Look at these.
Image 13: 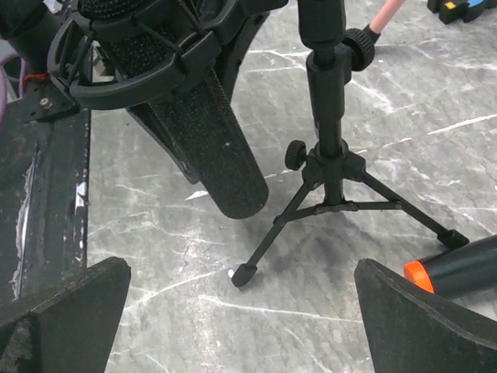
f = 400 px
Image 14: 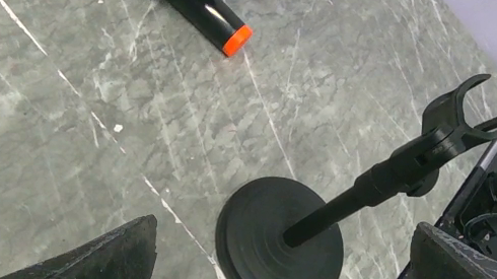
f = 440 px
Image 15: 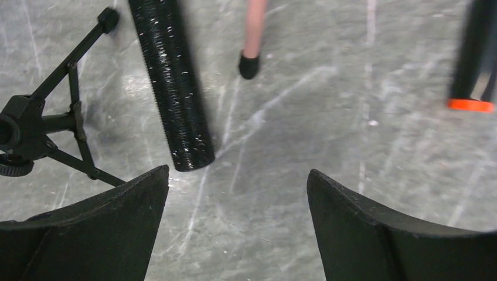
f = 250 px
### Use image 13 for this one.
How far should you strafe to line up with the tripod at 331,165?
Right: 5.6 cm

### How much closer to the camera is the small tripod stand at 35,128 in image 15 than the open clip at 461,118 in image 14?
7.0 cm

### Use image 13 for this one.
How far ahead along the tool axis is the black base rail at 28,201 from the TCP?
19.6 cm

